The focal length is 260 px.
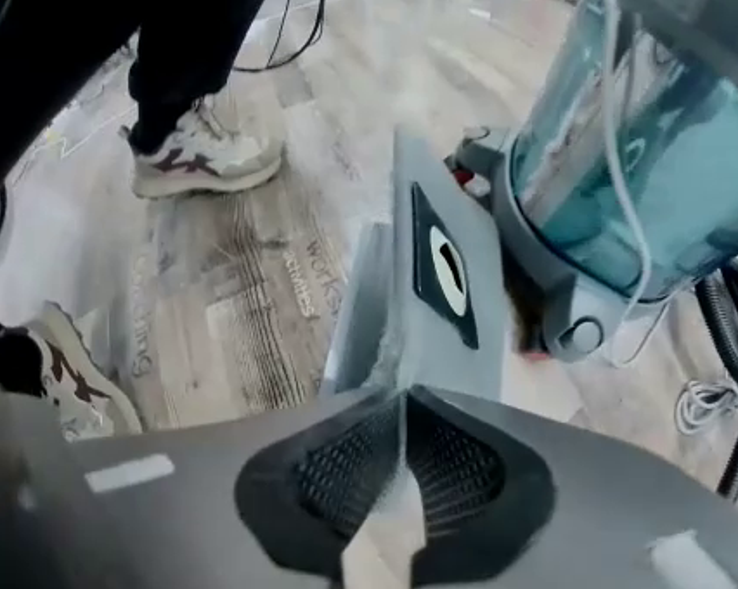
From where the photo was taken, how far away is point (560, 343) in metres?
0.235

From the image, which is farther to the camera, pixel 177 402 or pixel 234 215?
pixel 234 215

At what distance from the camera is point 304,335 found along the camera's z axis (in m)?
0.332

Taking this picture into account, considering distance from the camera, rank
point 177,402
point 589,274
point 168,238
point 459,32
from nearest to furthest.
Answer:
point 589,274 → point 177,402 → point 168,238 → point 459,32

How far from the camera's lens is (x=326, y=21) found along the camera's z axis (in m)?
0.717

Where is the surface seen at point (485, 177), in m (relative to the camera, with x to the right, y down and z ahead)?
(0.165, -0.165, 0.324)

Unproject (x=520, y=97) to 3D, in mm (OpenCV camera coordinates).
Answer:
(376, -497, 483)

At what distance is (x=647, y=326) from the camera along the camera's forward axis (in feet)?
0.949

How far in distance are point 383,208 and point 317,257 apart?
0.124 m

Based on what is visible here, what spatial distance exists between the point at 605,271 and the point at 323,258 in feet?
1.134

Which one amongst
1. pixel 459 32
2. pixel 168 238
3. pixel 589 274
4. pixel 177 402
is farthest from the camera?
pixel 459 32

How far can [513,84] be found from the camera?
1.665 ft

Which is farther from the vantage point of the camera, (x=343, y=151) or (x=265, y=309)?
(x=343, y=151)

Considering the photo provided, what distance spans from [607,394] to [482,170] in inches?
14.48

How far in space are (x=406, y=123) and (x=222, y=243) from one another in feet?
1.320

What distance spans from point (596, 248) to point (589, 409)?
226mm

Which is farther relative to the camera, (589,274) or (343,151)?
(343,151)

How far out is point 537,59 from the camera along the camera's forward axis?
1.897 feet

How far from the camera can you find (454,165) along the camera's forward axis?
350 mm

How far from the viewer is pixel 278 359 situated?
0.324 metres

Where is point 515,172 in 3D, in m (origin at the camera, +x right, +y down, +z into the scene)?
(0.176, -0.147, 0.264)

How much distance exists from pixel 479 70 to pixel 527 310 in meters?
0.694

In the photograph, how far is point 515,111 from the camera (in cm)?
46.1
